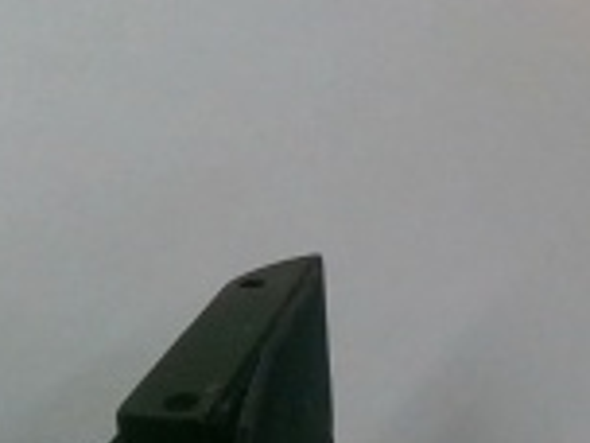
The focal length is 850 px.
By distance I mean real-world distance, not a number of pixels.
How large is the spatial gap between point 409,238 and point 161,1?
3.51 inches

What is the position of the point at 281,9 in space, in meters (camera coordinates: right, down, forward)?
(-0.002, -0.053, 0.225)

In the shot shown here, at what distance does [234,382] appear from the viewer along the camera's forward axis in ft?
0.25

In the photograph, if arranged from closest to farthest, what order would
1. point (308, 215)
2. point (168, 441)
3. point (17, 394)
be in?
point (168, 441), point (17, 394), point (308, 215)

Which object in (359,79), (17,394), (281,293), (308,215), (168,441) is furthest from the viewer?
(359,79)

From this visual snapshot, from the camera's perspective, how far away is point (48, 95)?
0.20 metres

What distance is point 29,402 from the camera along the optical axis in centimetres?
15.3

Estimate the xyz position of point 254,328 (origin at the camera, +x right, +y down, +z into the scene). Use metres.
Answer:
(-0.004, 0.010, 0.084)

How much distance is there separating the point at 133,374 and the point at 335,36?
0.10 metres

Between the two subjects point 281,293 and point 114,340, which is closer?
point 281,293

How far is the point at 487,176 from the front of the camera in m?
0.19

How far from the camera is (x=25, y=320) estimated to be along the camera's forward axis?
0.16 meters

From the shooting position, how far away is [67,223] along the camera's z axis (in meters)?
0.18

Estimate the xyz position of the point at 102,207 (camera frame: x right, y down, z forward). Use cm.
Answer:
(-3.6, -0.2, 18.1)

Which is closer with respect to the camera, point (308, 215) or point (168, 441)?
point (168, 441)

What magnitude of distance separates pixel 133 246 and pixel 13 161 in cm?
3.2

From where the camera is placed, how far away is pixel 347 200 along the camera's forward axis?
18.5 centimetres

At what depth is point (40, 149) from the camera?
19.0cm

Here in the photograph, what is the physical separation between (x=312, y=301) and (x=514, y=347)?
80 mm

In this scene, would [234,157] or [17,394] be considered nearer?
[17,394]

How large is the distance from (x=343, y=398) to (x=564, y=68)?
116mm

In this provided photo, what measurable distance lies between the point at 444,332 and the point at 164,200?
0.06 metres

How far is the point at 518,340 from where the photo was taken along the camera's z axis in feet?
0.54
